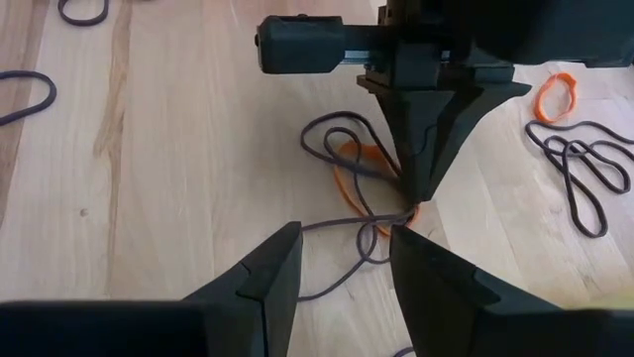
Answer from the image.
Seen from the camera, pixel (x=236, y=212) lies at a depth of 178 millimetres.
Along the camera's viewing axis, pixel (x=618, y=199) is 255 millimetres out.
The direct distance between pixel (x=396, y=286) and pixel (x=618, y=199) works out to 267 millimetres.
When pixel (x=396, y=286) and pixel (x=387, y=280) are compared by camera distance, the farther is pixel (x=387, y=280).
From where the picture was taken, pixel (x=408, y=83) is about 151 millimetres away.
